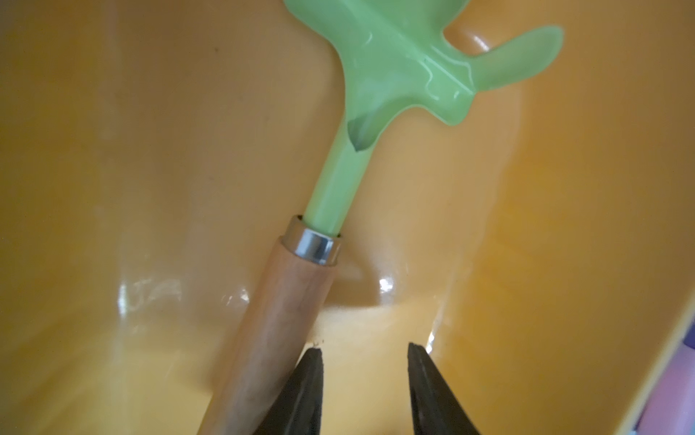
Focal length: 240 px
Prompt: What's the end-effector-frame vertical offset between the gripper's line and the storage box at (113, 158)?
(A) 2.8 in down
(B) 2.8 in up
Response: B

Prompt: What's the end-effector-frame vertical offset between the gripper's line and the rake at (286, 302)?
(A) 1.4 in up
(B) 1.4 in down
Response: A

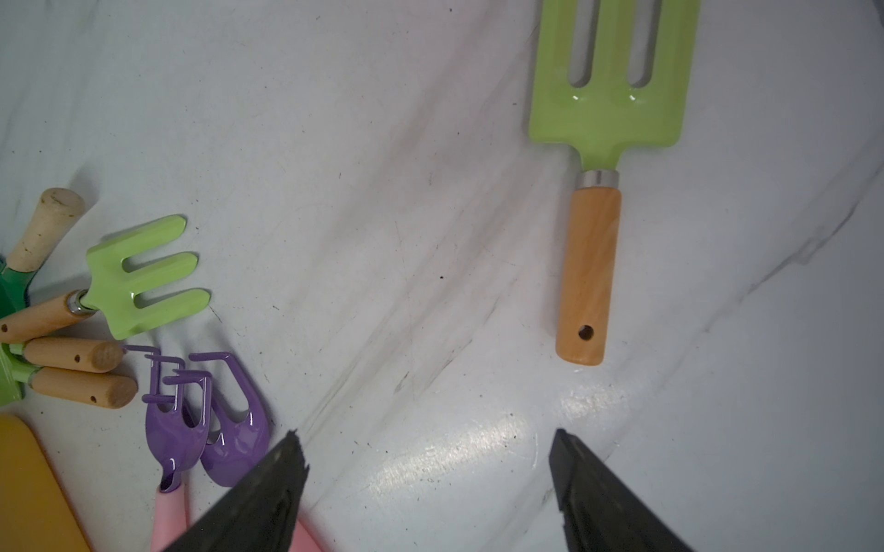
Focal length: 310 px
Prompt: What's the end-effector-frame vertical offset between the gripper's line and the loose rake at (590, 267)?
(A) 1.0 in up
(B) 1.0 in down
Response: A

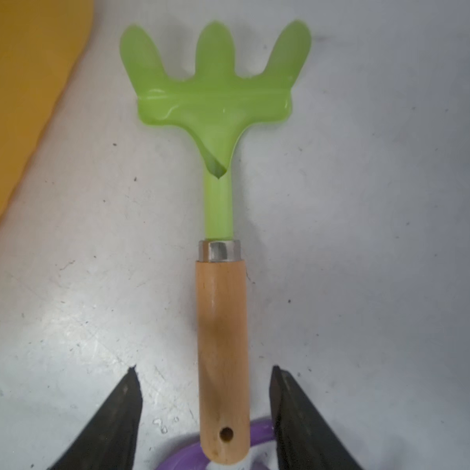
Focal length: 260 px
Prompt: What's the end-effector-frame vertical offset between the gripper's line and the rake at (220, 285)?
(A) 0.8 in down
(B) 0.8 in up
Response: B

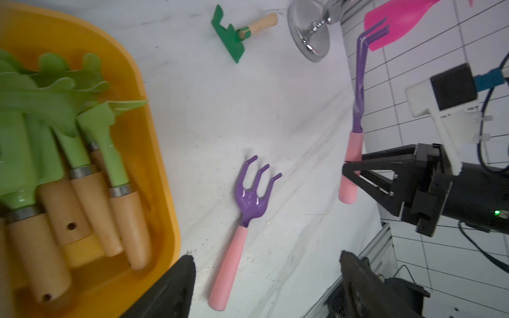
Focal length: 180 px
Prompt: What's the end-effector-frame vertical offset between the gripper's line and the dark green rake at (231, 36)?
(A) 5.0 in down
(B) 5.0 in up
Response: B

